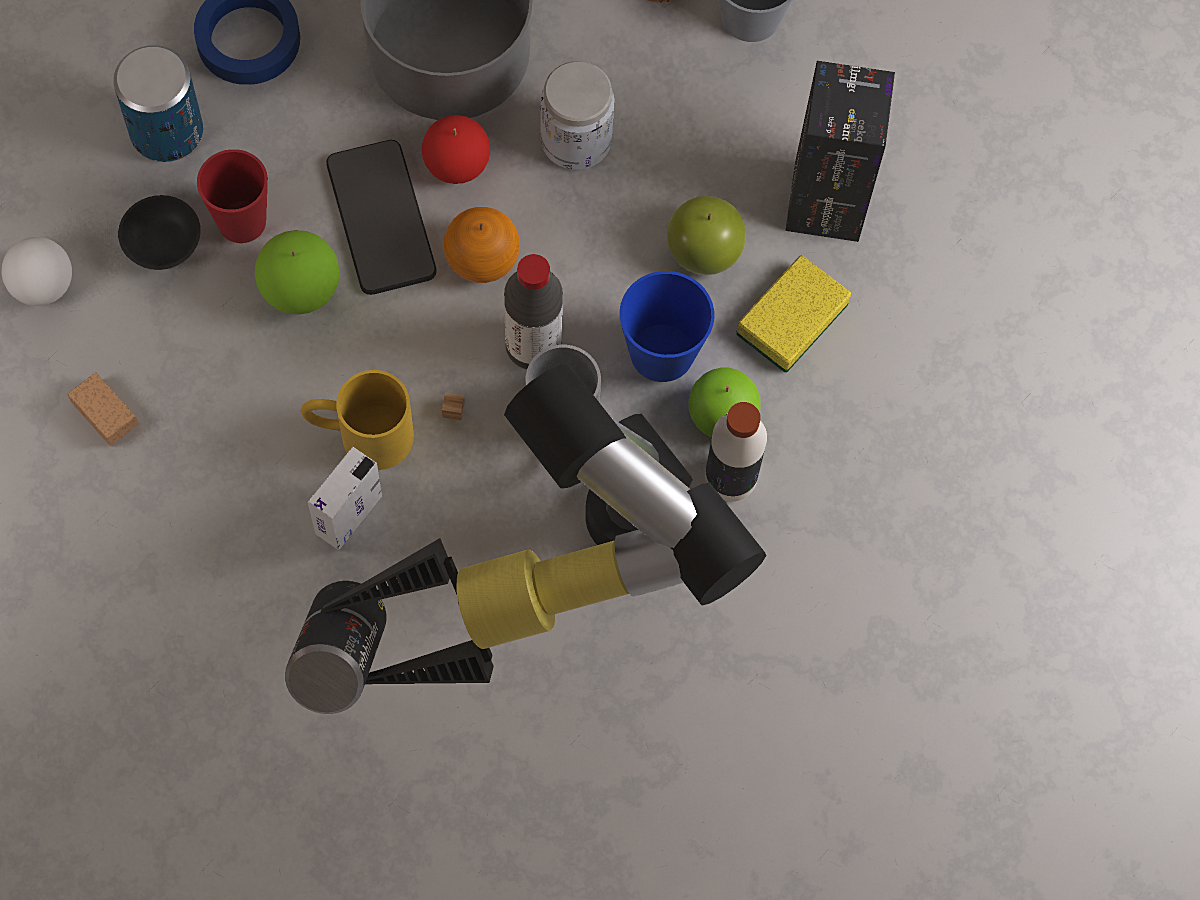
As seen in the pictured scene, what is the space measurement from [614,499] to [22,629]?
640 mm

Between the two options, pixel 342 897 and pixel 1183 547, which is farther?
pixel 1183 547

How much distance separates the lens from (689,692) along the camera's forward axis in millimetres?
2295

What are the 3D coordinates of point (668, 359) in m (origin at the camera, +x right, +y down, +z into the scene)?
(0.064, -0.085, 2.323)

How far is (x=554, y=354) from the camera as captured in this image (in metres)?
2.344

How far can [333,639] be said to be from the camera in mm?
2041

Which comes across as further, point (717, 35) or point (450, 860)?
point (717, 35)

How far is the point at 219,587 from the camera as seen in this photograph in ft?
7.608

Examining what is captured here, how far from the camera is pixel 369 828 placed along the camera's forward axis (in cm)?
224.1

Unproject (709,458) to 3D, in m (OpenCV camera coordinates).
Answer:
(0.102, 0.008, 2.314)

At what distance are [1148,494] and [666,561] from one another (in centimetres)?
60.3

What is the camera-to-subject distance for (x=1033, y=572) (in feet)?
7.697

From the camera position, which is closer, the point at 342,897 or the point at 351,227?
the point at 342,897

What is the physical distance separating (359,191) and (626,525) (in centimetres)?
45.0

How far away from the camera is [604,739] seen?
227.6 cm

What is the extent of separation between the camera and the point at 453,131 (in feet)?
7.967

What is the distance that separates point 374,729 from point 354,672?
250 millimetres
